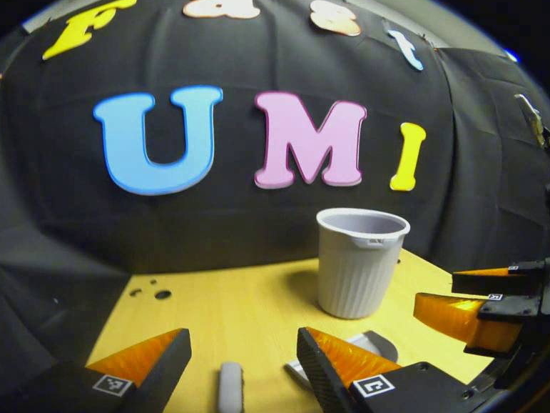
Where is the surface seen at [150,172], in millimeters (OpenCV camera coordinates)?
(-307, -104, 508)

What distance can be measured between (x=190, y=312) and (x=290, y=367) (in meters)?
0.32

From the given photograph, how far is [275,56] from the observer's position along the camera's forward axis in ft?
1.62

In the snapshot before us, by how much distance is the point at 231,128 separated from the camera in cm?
54.2

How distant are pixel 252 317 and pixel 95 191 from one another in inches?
22.26

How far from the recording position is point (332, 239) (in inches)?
18.47

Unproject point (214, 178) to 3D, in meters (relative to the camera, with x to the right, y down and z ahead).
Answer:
(-0.156, -0.083, 0.575)

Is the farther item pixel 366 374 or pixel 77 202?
pixel 77 202

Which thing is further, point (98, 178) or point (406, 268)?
point (406, 268)

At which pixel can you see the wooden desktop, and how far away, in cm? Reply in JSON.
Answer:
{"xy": [230, 310], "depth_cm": 54.2}

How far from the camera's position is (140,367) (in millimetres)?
73

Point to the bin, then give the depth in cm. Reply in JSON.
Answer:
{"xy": [360, 260], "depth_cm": 43.9}

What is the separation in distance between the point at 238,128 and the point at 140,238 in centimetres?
43.6

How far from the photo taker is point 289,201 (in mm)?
672

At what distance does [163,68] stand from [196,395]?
808 mm

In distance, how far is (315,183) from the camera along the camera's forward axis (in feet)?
2.22

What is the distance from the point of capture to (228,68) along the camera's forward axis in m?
0.47

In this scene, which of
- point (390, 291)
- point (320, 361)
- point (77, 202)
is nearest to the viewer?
point (320, 361)

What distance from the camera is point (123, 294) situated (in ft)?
1.82

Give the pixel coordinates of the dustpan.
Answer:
[375,343]

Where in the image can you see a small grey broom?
(230, 409)
